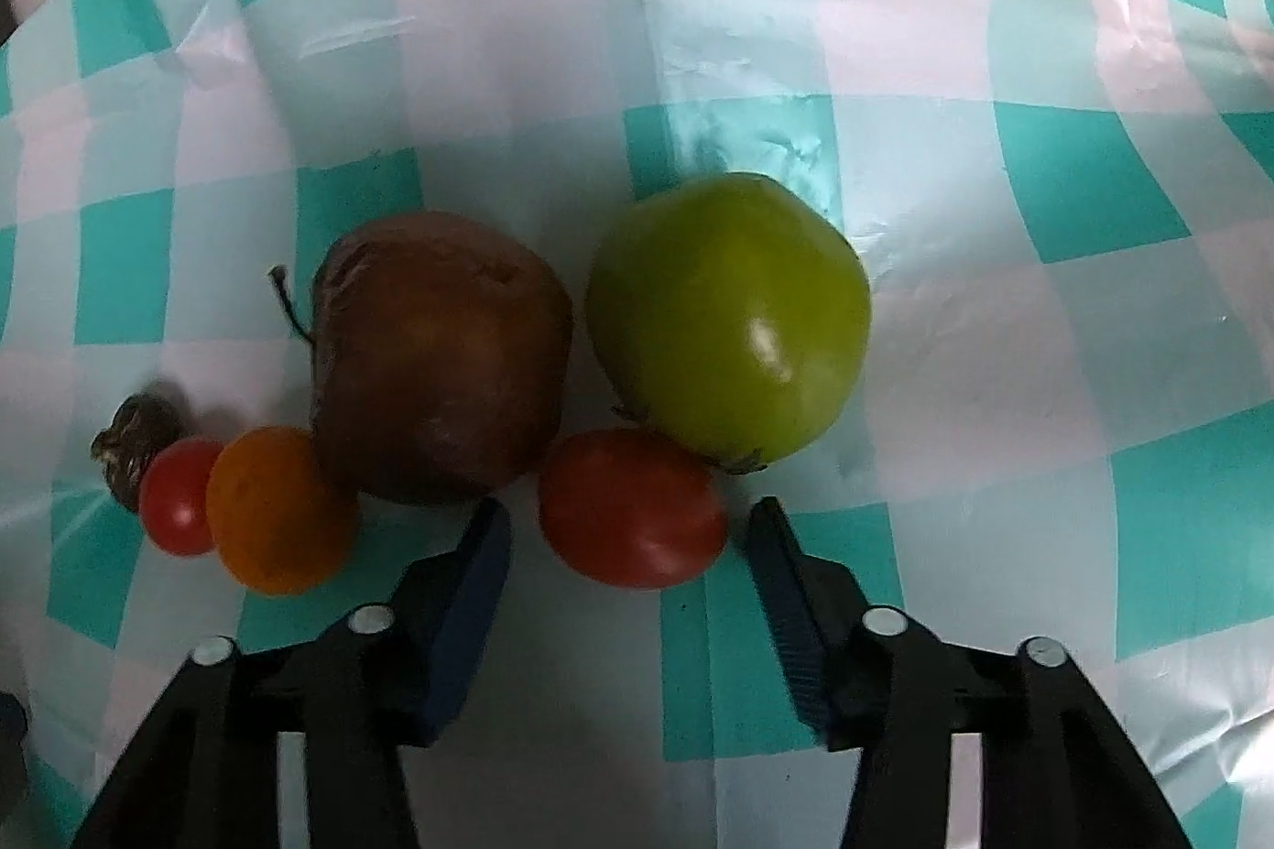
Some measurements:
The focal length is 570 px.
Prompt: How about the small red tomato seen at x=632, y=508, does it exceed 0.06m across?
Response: No

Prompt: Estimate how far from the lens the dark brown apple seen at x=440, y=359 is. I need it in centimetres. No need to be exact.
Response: 10cm

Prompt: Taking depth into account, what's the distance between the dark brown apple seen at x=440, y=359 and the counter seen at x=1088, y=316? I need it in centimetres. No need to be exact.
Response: 15cm

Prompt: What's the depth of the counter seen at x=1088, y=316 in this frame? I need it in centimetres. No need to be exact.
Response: 11cm

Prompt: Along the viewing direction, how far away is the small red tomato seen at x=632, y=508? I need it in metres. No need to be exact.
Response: 0.10m

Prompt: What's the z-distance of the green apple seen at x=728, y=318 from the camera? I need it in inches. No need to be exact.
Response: 4in

